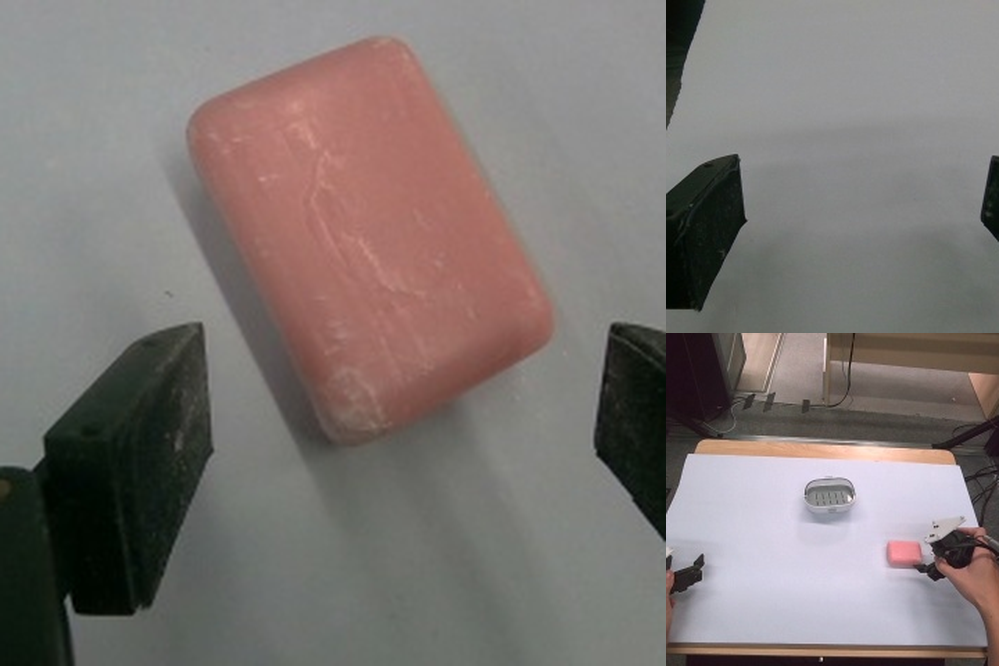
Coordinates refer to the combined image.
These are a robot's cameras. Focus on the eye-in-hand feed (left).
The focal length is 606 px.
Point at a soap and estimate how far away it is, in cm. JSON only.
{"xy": [368, 234], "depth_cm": 11.6}
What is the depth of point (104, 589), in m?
0.07
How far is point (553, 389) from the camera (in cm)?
14.6
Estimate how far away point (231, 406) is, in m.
0.14
